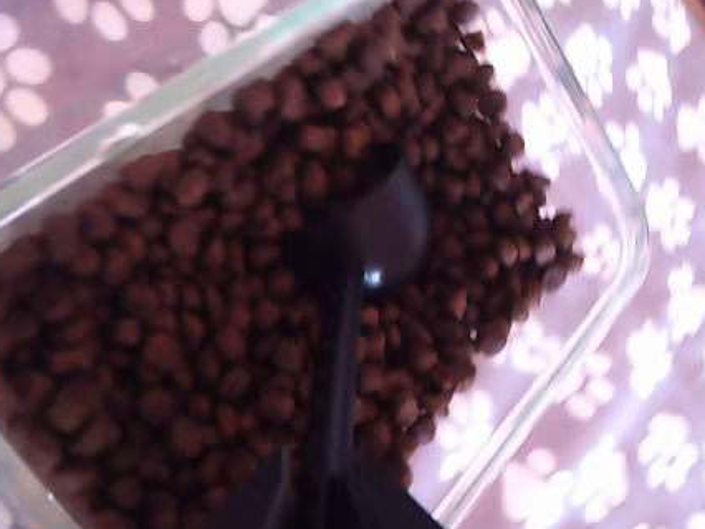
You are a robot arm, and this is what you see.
how about the spot at (171, 151), is it farther than 300 mm from the camera
No
how about the cat food at pixel (245, 293), is it farther than 400 mm from the camera
No
how about the spoon at pixel (363, 237), is it farther than 400 mm from the camera
No
